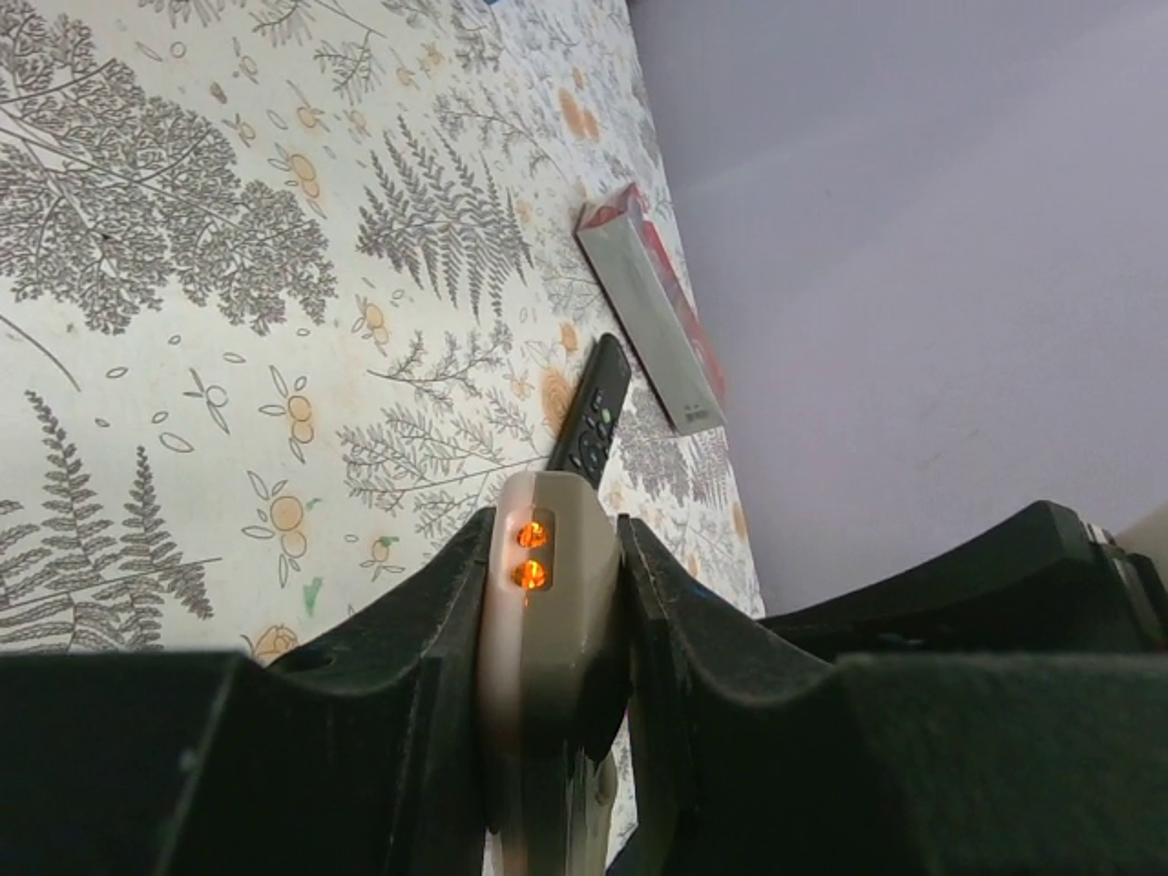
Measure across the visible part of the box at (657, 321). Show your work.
Actual size ≈ 19.4 cm
Edges: (603, 203), (707, 427)
Apparent size = √((707 − 603)² + (427 − 203)²) = 247 px
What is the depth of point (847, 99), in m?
0.731
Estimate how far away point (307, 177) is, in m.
0.267
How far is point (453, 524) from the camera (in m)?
0.301
